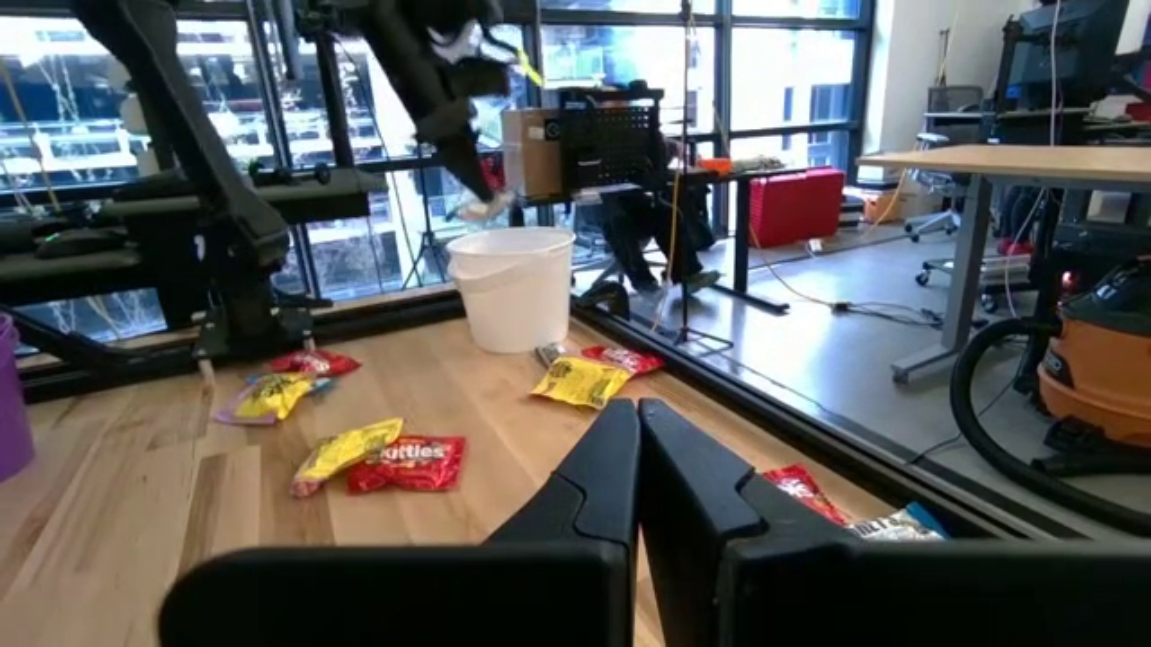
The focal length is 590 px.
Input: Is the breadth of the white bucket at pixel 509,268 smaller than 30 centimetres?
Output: yes
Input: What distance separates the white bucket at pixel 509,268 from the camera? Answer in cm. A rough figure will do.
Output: 60
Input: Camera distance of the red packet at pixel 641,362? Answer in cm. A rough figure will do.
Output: 58
